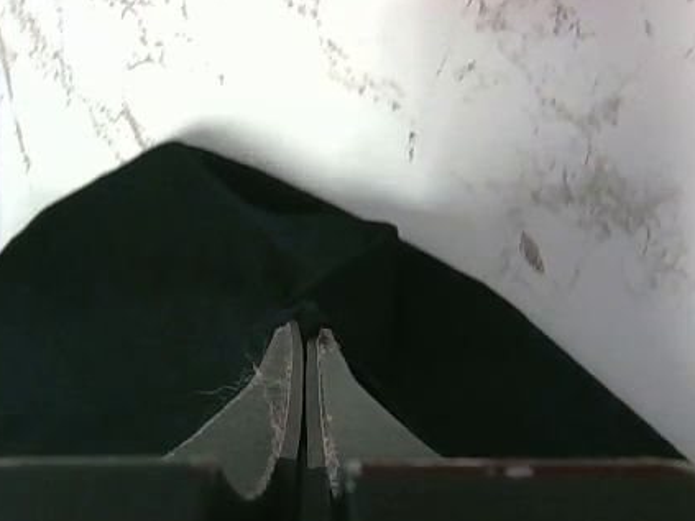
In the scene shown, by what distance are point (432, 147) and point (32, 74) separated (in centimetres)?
20.6

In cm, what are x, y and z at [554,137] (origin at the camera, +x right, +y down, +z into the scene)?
(6.6, -3.9, 20.7)

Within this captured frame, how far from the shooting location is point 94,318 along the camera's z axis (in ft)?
0.939

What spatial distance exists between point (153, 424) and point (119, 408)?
19 millimetres

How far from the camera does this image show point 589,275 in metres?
0.209

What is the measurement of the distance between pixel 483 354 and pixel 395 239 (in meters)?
0.051

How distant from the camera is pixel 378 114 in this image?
231 mm

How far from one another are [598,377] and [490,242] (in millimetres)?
56

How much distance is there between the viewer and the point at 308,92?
0.242 meters

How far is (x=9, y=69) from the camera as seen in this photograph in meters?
0.310

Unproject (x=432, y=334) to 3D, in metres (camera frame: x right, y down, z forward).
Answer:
(0.031, 0.027, 0.235)

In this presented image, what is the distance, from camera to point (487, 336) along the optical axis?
0.227 meters

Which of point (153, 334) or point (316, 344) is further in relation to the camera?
point (153, 334)

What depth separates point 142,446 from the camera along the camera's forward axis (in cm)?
29.7

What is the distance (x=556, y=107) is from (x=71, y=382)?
0.243 metres

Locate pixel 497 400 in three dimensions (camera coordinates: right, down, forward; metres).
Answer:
(0.052, 0.049, 0.229)

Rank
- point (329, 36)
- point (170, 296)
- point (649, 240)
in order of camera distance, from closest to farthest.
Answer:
point (649, 240), point (329, 36), point (170, 296)

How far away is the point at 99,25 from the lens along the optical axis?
280 millimetres

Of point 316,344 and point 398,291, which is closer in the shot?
point 316,344

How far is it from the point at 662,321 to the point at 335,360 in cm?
12.8

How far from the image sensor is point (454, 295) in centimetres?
23.0

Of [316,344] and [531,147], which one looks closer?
[316,344]

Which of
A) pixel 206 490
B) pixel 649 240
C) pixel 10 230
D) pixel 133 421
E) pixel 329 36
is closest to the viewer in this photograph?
pixel 206 490
